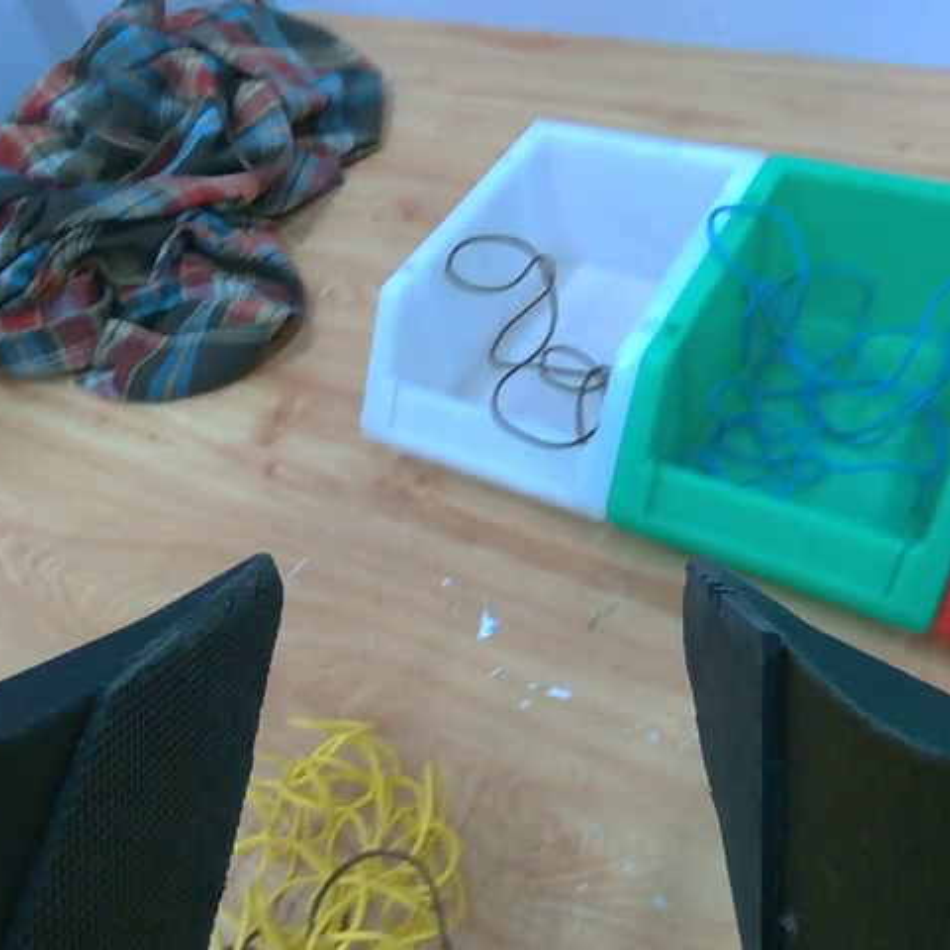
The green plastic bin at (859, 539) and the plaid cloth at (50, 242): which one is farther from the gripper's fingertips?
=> The plaid cloth.
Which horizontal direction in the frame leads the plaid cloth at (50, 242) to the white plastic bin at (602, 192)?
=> Right.
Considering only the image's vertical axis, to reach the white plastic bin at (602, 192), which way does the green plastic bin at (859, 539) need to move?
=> Up.
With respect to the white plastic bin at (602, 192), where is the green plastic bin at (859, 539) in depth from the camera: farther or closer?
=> Closer.
